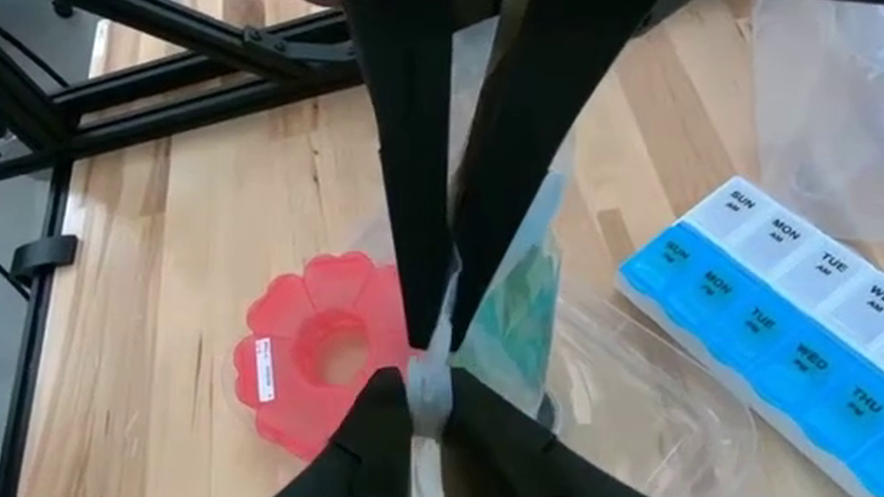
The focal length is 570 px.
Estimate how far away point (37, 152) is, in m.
0.489
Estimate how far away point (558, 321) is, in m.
0.338
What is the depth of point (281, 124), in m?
0.463
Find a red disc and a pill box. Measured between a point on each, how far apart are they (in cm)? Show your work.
Red disc: pixel (316, 349), depth ≈ 34.0 cm
Pill box: pixel (787, 333), depth ≈ 27.3 cm
Gap across the image ≈ 23.5 cm
Depth gap = 34.0 - 27.3 = 6.7 cm
Straight-line distance = √(gap across the image² + depth gap²) = √(23.5² + 6.7²) = 24.4 cm
